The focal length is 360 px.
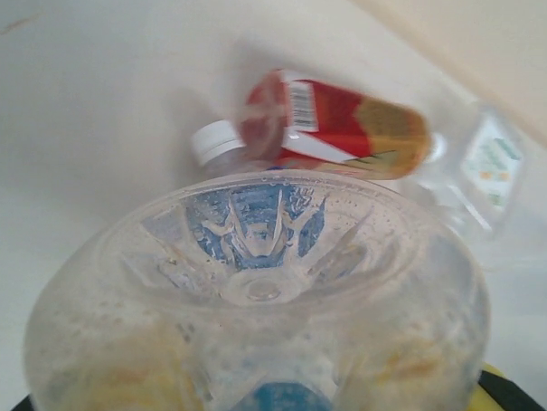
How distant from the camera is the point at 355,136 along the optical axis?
0.246 metres

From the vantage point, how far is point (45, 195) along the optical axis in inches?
8.05

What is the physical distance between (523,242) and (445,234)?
145 mm

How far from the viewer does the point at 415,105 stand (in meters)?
0.391

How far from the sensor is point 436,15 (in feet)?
1.265

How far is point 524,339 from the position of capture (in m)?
0.381

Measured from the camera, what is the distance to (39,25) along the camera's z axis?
226 mm

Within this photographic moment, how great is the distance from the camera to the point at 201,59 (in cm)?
27.6

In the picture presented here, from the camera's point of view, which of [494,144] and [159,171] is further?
[494,144]

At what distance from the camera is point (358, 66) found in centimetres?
36.2

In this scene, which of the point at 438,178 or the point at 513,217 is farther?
the point at 513,217

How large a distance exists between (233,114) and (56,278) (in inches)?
6.52

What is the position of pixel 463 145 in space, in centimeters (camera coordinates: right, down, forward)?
(17.8, -5.6, 33.3)

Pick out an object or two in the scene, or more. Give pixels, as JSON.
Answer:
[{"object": "blue label", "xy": [279, 403]}]

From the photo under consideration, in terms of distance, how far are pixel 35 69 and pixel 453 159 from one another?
0.329 meters

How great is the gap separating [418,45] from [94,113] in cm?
36.8

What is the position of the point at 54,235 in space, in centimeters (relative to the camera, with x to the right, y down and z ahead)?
(-12.6, 1.7, 20.2)
